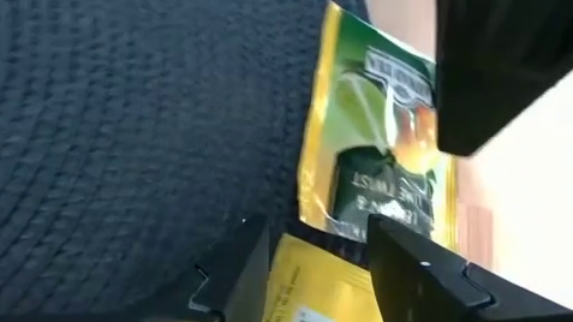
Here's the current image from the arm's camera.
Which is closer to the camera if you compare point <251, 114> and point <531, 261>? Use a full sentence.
Of point <251, 114> and point <531, 261>, the lower depth value goes to point <251, 114>.
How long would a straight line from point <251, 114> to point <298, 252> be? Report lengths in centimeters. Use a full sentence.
The segment joining point <251, 114> and point <298, 252> has a length of 4.5cm.
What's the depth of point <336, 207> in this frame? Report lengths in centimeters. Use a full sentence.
Measured from the camera, point <336, 207> is 12.4cm away.
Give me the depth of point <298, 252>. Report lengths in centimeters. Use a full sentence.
The depth of point <298, 252> is 11.5cm.
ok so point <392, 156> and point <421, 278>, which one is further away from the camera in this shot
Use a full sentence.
Between point <392, 156> and point <421, 278>, the greater distance from the camera belongs to point <392, 156>.
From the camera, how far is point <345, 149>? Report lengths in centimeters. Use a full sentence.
From the viewpoint of this photo, point <345, 149> is 12.9cm away.
